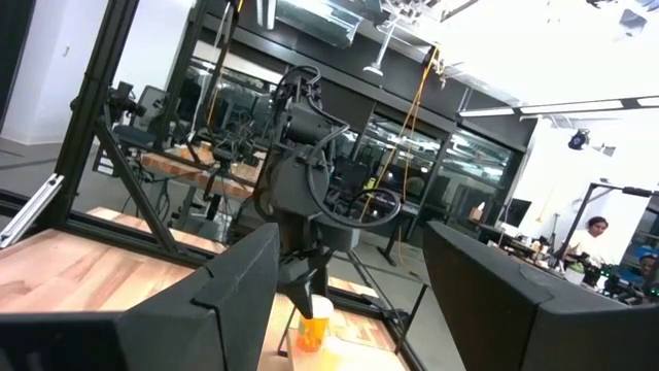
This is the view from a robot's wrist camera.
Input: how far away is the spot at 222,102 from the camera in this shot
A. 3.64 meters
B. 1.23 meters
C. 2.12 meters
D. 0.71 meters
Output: A
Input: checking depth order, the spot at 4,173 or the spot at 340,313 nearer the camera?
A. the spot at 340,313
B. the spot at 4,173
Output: A
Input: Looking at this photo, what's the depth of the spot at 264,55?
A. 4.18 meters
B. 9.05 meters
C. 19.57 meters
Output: A
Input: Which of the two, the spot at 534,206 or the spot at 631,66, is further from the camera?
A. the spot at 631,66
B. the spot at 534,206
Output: B
